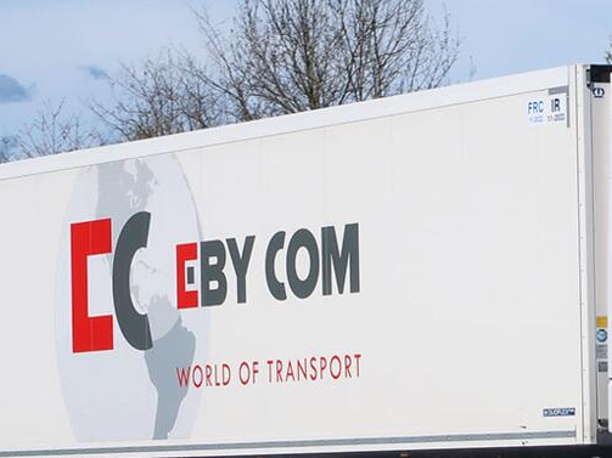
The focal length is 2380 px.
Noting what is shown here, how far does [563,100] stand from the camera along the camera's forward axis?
18.9 metres

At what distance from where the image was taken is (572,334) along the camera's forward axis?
18.8 m

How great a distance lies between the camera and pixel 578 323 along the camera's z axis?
18.8 m

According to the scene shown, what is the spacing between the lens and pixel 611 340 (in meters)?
18.6

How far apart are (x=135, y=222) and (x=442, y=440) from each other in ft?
15.4

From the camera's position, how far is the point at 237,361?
22.2 meters

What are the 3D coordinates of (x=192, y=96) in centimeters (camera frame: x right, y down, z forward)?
(-232, -273, 4966)

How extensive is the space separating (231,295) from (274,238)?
2.74ft

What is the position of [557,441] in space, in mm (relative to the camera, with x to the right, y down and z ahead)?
(2007, 1699, 18887)

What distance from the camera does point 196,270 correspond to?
22.8 m

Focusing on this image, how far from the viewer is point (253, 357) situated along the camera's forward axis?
72.3 feet

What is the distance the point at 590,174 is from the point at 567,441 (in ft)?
7.01

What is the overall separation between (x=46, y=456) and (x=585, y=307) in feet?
25.3

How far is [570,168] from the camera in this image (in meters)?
18.8

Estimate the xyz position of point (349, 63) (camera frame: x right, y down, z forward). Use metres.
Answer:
(0.87, -3.25, 47.14)

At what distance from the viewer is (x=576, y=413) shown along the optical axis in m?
18.8
